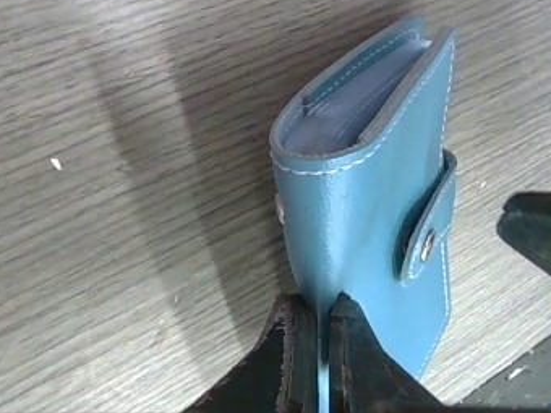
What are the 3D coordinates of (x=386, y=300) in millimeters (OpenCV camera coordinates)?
(29, 24, 162)

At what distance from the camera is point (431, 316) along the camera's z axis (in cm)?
19.3

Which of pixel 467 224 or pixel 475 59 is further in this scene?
pixel 467 224

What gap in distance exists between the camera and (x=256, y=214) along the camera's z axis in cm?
17.6

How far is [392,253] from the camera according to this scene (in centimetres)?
15.9

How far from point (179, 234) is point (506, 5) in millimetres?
122

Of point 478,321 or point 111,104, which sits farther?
point 478,321

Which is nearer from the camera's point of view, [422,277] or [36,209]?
[36,209]

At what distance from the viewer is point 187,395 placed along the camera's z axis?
7.43 inches

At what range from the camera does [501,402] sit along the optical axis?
0.297 m

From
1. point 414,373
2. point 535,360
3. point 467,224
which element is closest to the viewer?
point 414,373

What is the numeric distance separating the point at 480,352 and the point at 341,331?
0.175m

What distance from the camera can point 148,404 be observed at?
182 millimetres

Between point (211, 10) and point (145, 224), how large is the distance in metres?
0.053

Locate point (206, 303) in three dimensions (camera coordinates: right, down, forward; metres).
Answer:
(-0.019, 0.027, 0.179)

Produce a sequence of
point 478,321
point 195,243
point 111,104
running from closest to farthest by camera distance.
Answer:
1. point 111,104
2. point 195,243
3. point 478,321

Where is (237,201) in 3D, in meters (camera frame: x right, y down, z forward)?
(-0.010, -0.001, 0.171)

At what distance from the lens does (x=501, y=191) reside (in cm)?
23.1

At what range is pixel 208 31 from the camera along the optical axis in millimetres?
149

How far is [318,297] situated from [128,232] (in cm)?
5.2

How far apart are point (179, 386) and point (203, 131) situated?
0.076 meters

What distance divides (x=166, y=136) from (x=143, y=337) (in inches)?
2.19

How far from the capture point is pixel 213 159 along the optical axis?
16.3 centimetres
